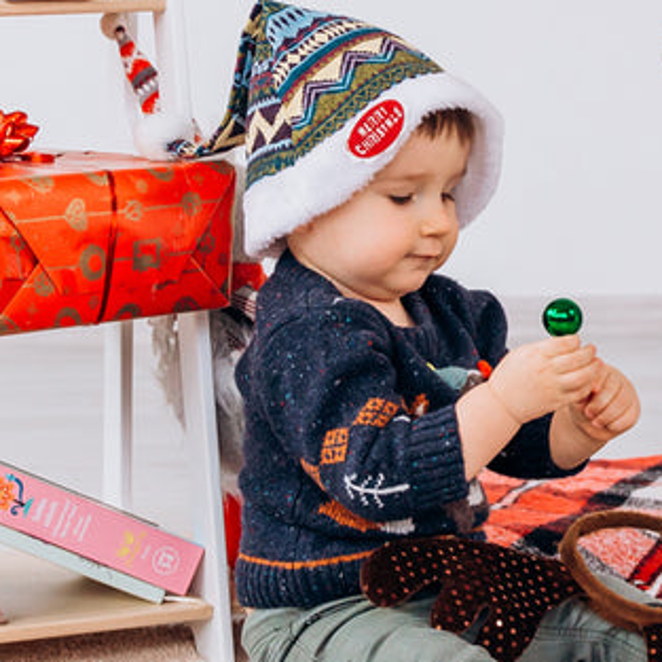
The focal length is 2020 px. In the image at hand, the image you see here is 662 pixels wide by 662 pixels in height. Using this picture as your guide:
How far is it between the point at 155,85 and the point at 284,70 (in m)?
0.17

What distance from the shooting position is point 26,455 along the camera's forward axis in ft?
9.31

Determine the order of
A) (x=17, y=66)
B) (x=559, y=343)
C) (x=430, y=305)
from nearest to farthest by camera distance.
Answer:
1. (x=559, y=343)
2. (x=430, y=305)
3. (x=17, y=66)

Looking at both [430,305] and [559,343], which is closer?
[559,343]

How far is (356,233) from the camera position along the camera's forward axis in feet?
5.66

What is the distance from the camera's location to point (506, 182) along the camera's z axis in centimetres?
377

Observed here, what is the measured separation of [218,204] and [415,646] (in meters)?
0.45

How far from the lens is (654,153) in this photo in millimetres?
3777

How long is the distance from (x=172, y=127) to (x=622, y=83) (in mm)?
2043

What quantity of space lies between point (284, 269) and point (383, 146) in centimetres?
18

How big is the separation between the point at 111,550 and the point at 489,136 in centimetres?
52

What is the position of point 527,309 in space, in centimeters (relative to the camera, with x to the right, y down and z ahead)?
(37, -4, 377)

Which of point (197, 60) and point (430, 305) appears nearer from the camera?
point (430, 305)

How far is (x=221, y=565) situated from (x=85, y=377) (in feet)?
5.19

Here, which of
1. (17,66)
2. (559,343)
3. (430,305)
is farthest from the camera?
(17,66)

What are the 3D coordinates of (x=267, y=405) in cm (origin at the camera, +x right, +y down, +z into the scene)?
(-5, 6, 173)

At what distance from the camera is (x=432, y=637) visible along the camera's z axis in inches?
64.4

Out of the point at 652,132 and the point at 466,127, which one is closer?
the point at 466,127

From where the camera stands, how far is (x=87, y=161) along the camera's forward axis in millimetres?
1864

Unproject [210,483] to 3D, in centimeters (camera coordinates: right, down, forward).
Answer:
(-11, 14, 190)

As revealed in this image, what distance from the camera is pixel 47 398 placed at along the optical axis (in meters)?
3.27

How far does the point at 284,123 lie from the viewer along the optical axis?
5.78 ft

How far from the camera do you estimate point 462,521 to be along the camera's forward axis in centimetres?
177
